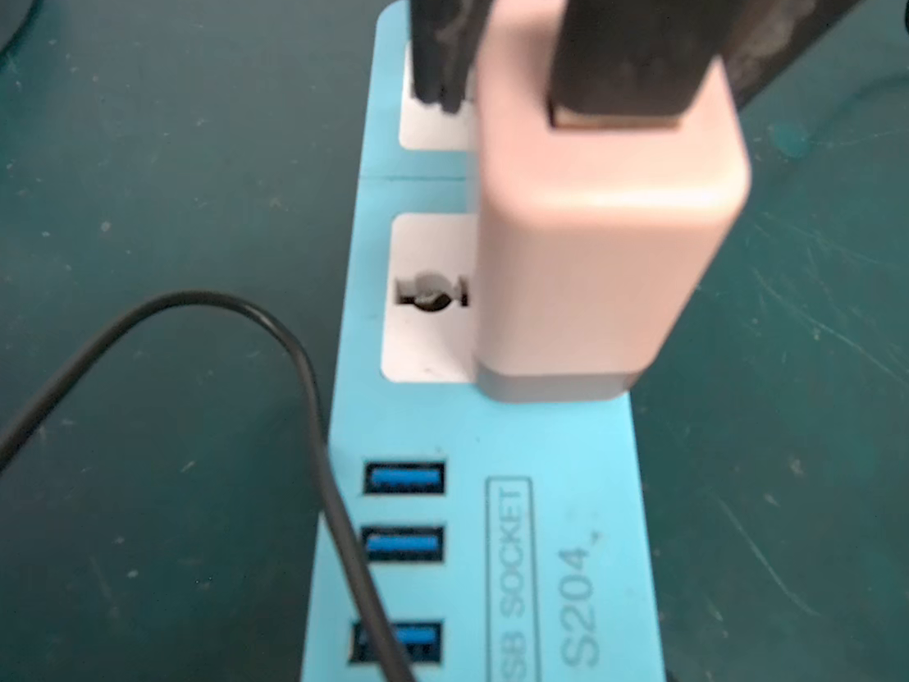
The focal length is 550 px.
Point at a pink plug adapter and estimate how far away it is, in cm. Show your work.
Location: (609, 208)
Opposite edges: (477, 158), (748, 162)
Size in the image = √((748 - 477)² + (162 - 158)²) = 271 px
True size ≈ 2.8 cm
Distance = focal length × true size / size in the image = 550 × 2.8 / 271 = 5.7 cm
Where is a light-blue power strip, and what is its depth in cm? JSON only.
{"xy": [511, 574], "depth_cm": 7.6}
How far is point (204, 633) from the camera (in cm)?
9.6
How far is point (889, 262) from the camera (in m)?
0.141
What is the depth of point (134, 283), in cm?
12.3
